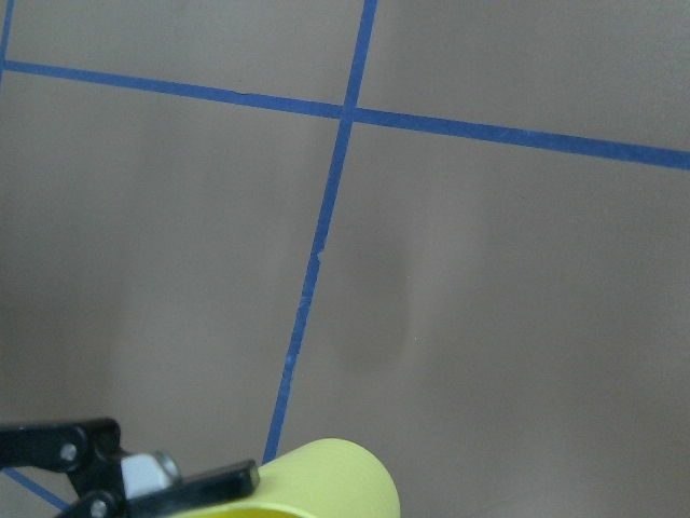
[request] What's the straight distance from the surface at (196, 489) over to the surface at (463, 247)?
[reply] Just about 0.226 m.
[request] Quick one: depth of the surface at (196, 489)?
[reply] 0.153 m, roughly.
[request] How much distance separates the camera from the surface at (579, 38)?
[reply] The surface at (579, 38) sits about 0.300 m away.
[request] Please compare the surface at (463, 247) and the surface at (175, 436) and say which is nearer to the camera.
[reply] The surface at (463, 247).
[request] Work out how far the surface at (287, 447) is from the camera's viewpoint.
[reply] Maybe 0.377 m.
